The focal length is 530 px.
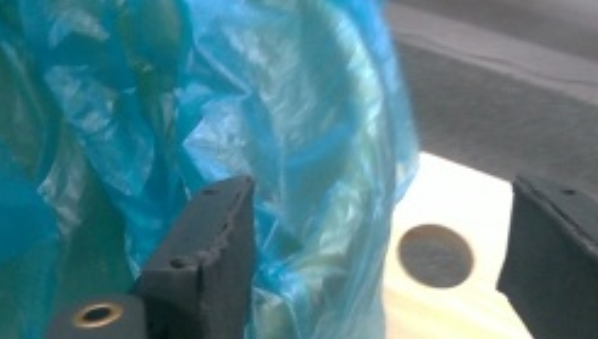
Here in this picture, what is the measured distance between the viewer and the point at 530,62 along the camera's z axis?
60.80 inches

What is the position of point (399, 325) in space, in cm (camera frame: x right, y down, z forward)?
(5.9, 9.2, 30.7)

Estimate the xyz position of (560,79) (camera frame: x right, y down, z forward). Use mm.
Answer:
(760, -263, 1495)

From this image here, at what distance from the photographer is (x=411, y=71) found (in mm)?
1498

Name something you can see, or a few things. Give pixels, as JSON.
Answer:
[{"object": "blue bag", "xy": [64, 103]}]

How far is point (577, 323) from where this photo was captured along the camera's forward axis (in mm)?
71

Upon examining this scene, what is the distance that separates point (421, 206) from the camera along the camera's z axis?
1.200 feet

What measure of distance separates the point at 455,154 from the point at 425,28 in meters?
0.537

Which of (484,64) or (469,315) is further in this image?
(484,64)

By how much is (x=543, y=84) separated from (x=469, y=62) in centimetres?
21.6

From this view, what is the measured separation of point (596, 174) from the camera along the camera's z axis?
4.108 ft

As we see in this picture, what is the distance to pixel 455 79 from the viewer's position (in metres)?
1.480

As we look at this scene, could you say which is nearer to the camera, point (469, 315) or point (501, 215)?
point (469, 315)

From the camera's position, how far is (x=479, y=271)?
1.087ft

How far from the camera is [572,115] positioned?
4.560 feet

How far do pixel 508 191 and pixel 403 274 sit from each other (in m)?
0.110

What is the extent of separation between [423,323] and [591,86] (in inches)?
56.57

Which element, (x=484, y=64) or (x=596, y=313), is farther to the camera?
(x=484, y=64)
